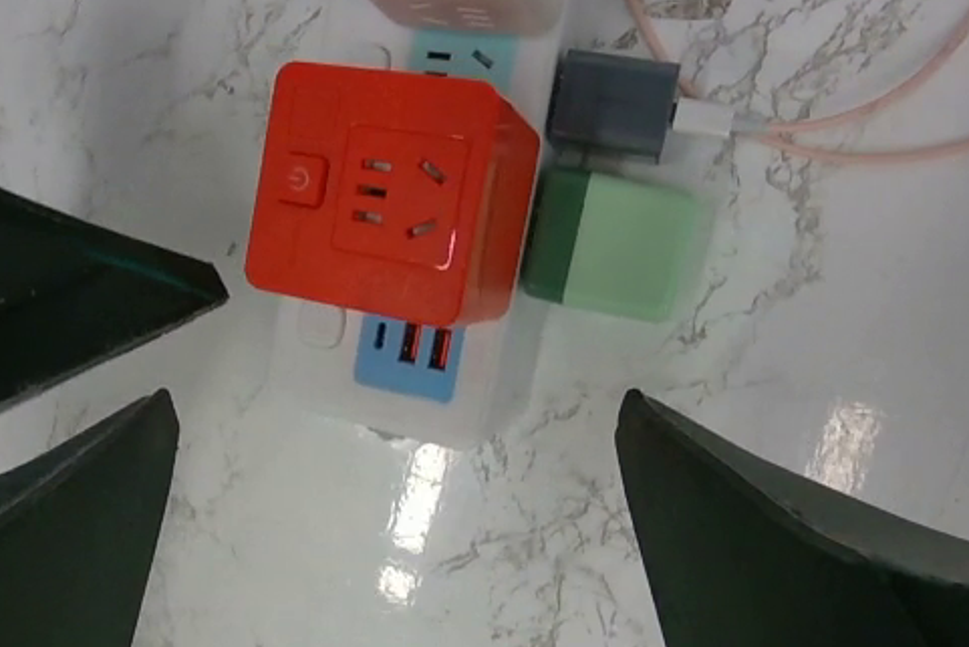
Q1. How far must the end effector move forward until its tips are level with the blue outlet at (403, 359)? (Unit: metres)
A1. about 0.069 meters

